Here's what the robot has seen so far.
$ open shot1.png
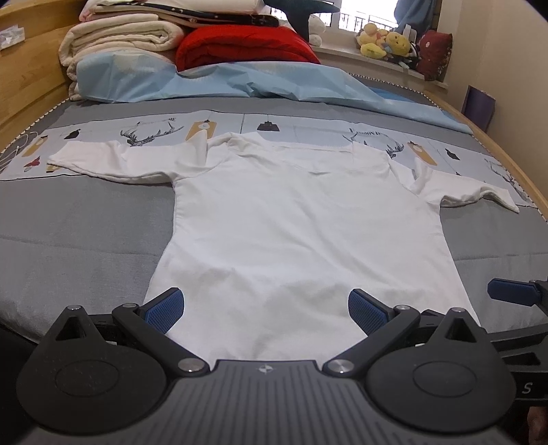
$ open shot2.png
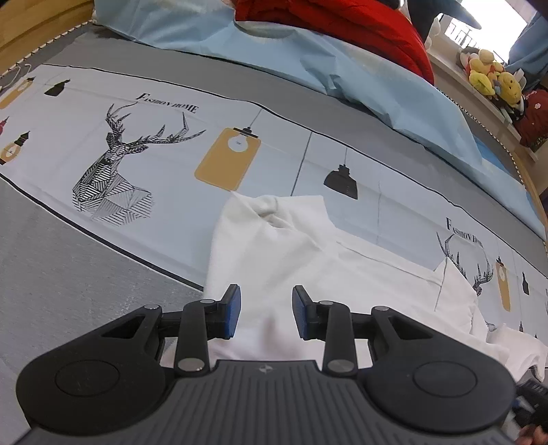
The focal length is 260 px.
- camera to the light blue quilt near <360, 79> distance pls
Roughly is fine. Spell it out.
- four hundred eighty-seven millimetres
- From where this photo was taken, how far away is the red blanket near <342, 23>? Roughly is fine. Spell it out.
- four hundred thirty-eight millimetres
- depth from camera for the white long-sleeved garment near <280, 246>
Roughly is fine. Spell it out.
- two hundred eighty-eight millimetres
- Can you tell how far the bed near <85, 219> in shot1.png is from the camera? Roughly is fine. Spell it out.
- three hundred sixty-eight millimetres
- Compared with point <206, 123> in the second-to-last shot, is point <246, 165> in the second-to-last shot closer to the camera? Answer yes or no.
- yes
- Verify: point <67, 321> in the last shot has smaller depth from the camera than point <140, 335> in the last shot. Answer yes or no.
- no
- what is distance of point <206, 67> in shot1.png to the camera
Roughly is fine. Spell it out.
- eight hundred six millimetres
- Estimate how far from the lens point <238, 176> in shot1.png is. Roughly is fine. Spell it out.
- four hundred sixty-two millimetres
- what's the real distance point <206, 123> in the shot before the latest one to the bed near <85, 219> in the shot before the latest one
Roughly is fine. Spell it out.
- four hundred seven millimetres
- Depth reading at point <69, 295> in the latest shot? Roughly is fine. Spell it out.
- two hundred eight millimetres
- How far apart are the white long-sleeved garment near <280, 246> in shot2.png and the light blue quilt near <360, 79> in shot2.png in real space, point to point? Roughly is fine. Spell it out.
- four hundred sixty millimetres
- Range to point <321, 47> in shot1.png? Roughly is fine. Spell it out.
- one thousand one hundred eighty-two millimetres
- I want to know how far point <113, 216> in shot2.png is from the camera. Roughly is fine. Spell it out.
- two hundred sixty-six millimetres
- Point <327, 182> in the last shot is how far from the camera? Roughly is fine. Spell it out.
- three hundred seventy-two millimetres
